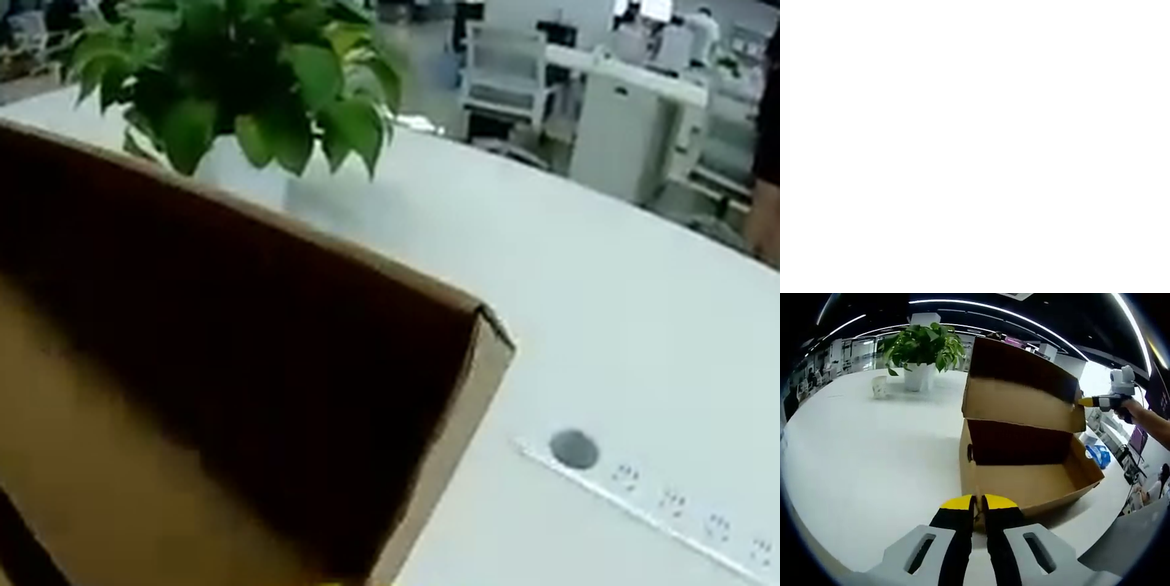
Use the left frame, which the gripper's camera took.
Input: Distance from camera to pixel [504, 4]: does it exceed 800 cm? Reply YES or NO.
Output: NO
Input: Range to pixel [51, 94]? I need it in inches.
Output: 52.5 in
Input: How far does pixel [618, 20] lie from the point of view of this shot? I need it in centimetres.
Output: 479.3 cm
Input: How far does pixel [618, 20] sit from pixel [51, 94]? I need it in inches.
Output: 204.6 in
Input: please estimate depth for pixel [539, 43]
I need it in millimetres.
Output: 2850 mm
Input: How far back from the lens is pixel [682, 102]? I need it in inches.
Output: 105.3 in
